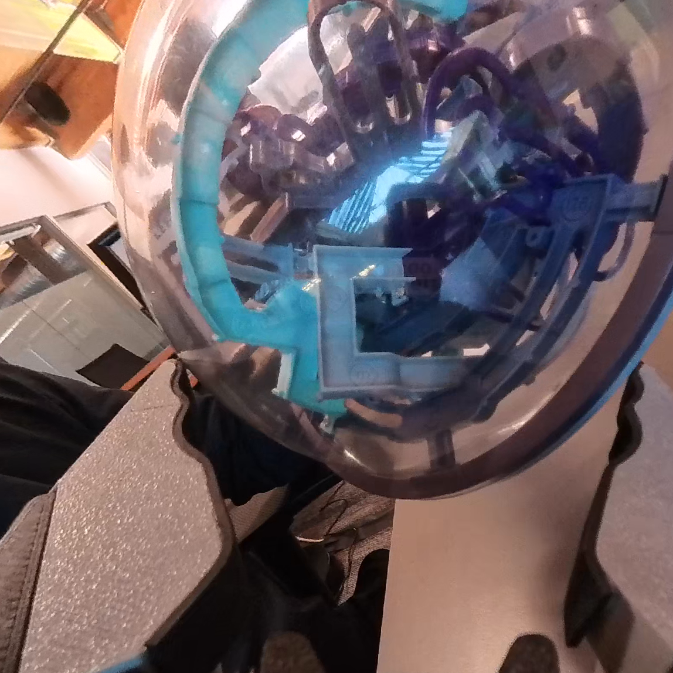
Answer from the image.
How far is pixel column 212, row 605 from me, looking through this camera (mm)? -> 66 millimeters
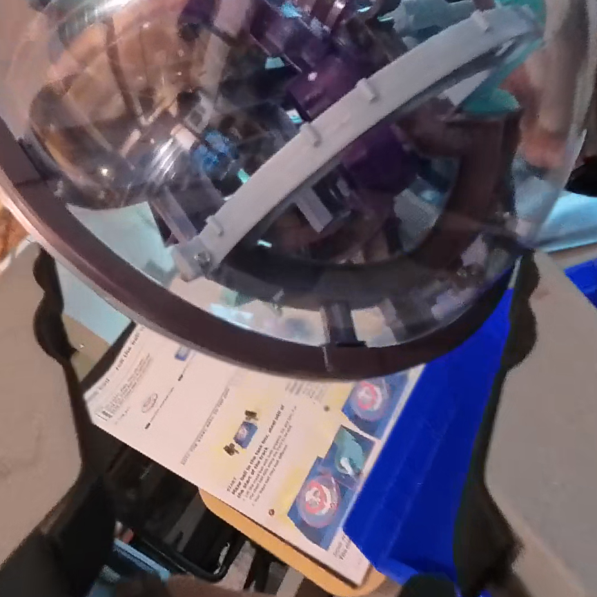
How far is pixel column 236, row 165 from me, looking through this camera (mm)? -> 103 millimeters
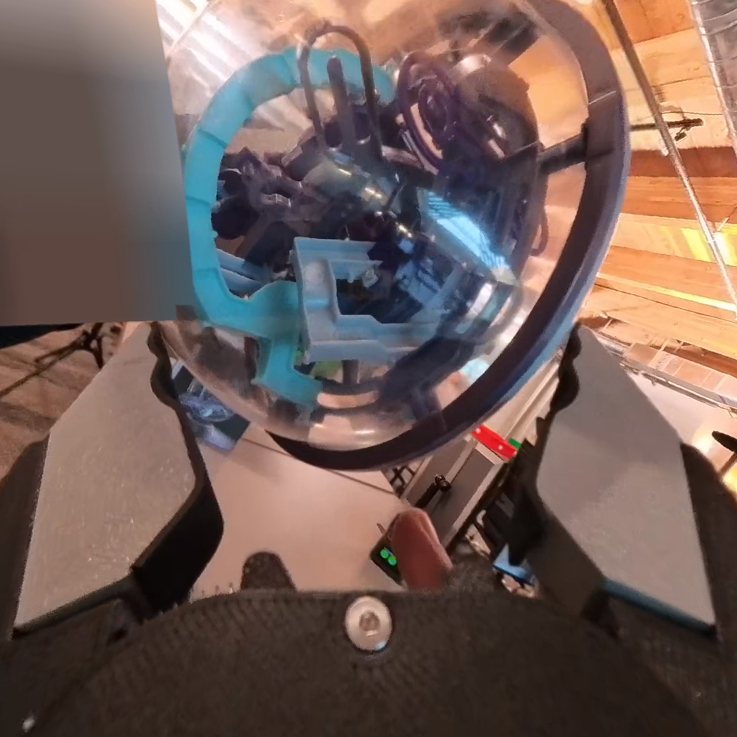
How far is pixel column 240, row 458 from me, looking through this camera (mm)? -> 796 millimeters
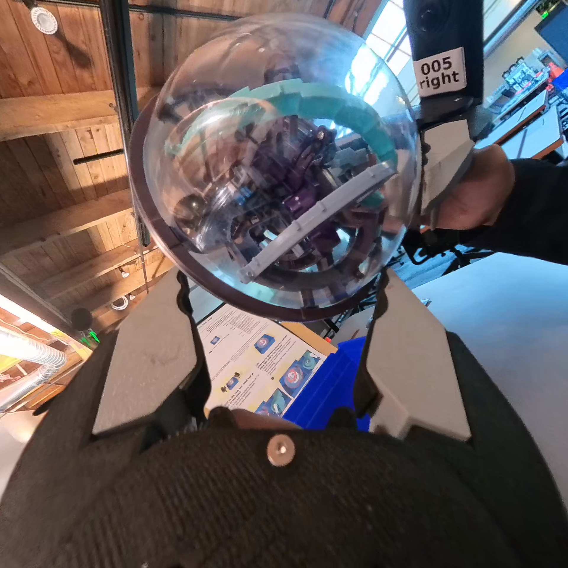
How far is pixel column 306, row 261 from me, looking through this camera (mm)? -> 110 millimeters
